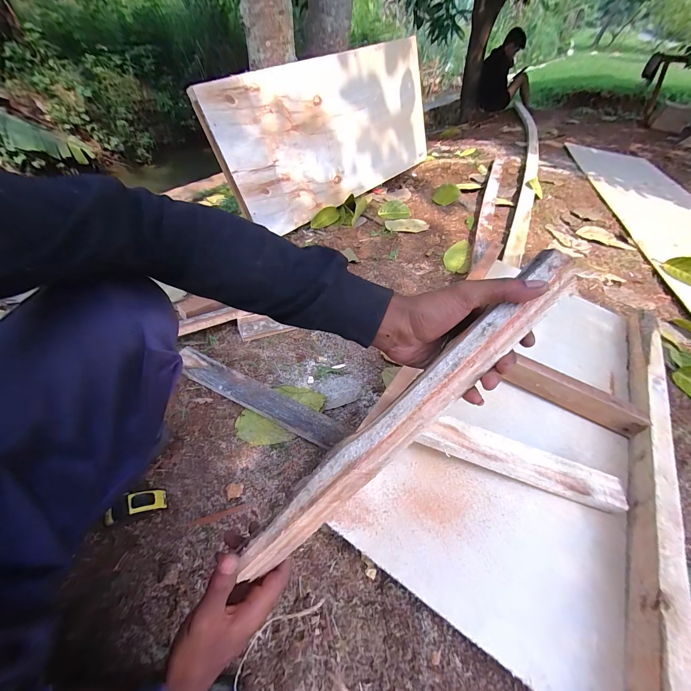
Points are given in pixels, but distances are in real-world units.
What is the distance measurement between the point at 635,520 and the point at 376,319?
0.594m

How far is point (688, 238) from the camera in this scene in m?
1.398

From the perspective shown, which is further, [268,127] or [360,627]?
[268,127]

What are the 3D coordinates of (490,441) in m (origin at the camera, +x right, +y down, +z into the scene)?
(0.256, 0.169, 0.540)

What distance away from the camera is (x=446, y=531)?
1.634ft

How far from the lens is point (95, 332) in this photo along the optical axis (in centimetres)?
27.7

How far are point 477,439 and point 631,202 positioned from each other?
1931 mm

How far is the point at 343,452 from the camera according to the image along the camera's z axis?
28.9 centimetres

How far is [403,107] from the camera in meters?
1.448

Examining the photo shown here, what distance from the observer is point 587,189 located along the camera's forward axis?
1.656 m

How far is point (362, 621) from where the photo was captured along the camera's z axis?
45.2 cm

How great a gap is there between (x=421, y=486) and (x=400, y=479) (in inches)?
1.47

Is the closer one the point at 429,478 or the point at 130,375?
the point at 130,375

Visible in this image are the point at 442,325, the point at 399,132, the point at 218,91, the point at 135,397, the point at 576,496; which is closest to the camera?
the point at 442,325

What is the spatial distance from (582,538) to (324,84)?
59.49 inches

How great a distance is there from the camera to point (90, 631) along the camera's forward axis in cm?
42.9

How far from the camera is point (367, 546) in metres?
0.480

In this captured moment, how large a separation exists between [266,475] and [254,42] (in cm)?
147.3

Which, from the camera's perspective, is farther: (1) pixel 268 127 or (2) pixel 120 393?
(1) pixel 268 127

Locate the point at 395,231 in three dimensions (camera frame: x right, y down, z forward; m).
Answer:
(0.206, -0.465, 1.254)

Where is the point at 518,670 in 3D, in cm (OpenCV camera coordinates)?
(22.2, 41.7, 39.3)

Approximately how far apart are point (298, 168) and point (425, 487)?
1197mm

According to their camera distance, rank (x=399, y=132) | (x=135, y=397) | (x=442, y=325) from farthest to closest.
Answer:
(x=399, y=132), (x=135, y=397), (x=442, y=325)
